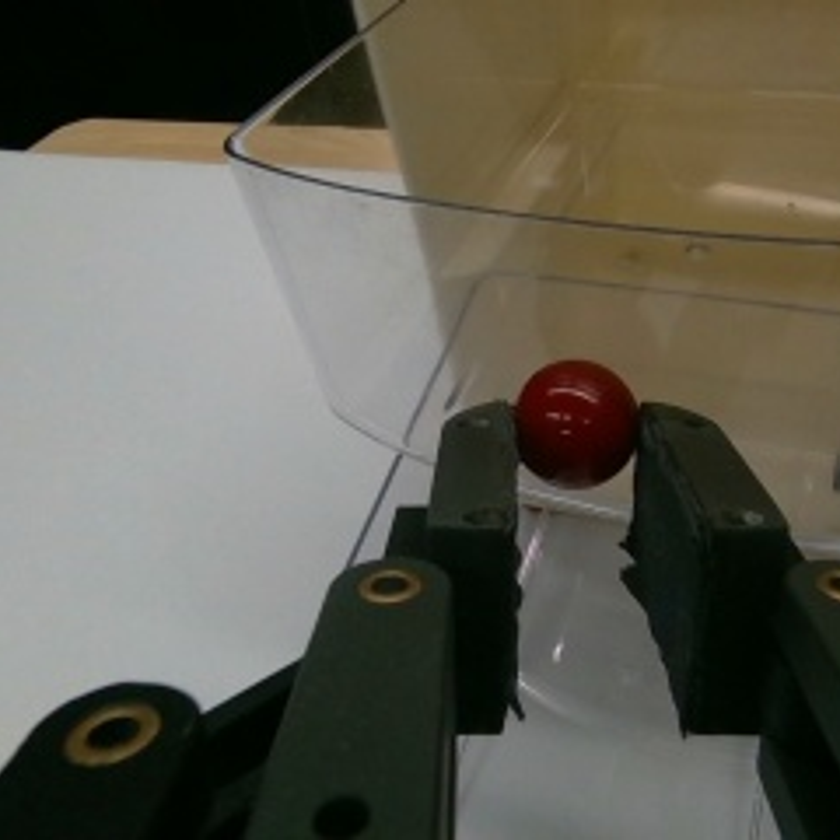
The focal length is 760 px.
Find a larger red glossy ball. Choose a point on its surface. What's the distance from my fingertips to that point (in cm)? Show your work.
Where the fingertips would meet: at (573, 463), depth ≈ 11.2 cm
Larger red glossy ball: at (579, 407), depth ≈ 11.2 cm
Ahead = object depth − fingertip depth = 11.2 − 11.2 = 0.0 cm
Right of the fingertips ≈ 0.1 cm
Down from the fingertips ≈ -0.8 cm
Total distance = √(ahead² + right² + down²) = √(0.0² + 0.1² + (-0.8)²) = 0.8 cm
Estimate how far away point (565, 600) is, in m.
0.241
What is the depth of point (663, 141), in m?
0.315
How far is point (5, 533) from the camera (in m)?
0.290
